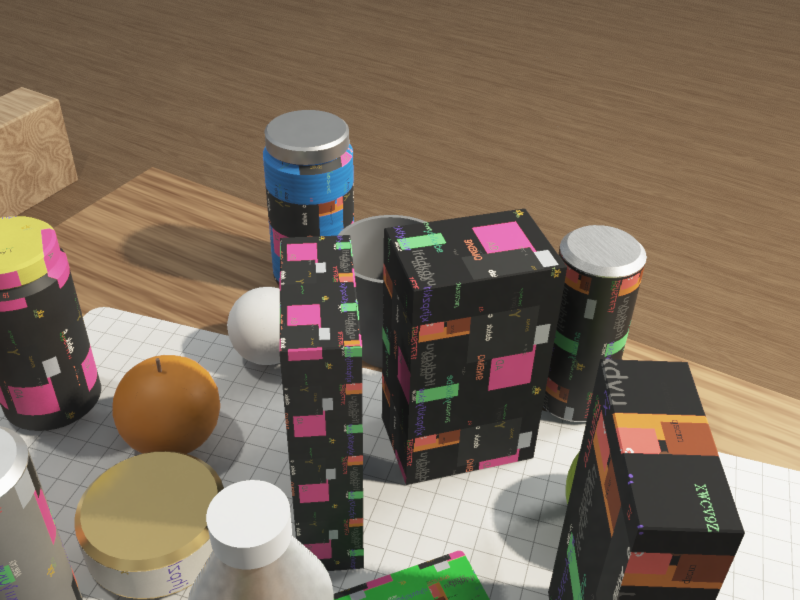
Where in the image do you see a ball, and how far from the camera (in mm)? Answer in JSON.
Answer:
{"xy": [256, 325], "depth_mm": 608}

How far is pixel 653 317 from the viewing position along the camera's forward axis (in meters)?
1.70

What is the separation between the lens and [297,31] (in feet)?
9.10

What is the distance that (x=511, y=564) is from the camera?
51.6cm

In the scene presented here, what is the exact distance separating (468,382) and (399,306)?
6.3 centimetres

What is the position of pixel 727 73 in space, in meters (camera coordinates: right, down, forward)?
(0.973, -0.673, 2.592)

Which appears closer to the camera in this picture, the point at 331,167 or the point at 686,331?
the point at 331,167

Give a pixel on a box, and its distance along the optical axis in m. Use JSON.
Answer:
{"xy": [467, 341], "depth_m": 0.494}

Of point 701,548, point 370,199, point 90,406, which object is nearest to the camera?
point 701,548

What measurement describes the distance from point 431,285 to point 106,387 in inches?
11.26

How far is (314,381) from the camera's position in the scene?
1.353 ft

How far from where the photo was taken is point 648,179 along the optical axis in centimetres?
210.6

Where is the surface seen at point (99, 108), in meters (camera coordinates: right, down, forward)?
(-0.803, -0.512, 2.333)

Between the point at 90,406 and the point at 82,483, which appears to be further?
the point at 90,406

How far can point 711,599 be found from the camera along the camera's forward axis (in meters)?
0.34

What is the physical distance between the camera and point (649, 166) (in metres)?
2.15

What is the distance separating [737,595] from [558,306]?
0.20 meters

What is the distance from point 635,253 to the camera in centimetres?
53.4

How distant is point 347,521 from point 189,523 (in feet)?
0.30
